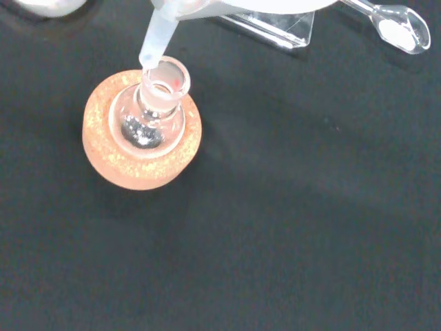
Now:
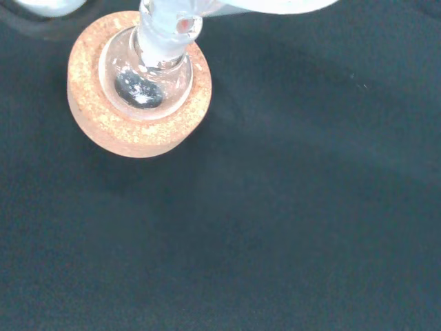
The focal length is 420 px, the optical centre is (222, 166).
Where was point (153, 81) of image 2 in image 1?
[152, 127]
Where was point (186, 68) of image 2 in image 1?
[179, 115]
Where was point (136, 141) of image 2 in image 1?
[137, 175]
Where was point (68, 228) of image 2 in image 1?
[78, 249]
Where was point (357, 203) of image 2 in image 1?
[331, 231]
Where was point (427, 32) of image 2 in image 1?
[394, 82]
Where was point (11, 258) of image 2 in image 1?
[30, 274]
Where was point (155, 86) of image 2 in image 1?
[154, 131]
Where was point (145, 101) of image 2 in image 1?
[146, 143]
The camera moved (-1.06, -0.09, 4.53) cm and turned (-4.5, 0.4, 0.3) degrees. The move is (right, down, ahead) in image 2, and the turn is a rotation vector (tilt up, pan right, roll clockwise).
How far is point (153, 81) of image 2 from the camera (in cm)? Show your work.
In image 1: (152, 127)
Lens distortion: small
With the camera's turn undone = (152, 127) rotated by (4.5, -0.4, -0.3) degrees = (148, 94)
Disparity in y = 94 − 81 = 13 px
Pixels from centre = 94 − 166 = -72 px
Depth = (focal length × move down − pixels from centre × move ahead) ÷ disparity = (420 × (-0.09) − (-72) × 4.53) ÷ 13 = (-37.8 − (-326.16)) ÷ 13 = 288.36 ÷ 13 = 22.2 cm
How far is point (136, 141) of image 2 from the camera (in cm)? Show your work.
In image 1: (137, 175)
Lens distortion: small
With the camera's turn undone = (137, 175) rotated by (4.5, -0.4, -0.3) degrees = (134, 142)
Disparity in x = 134 − 136 = -2 px, too small to triangulate
Depth by eye ≈ 22.5 cm
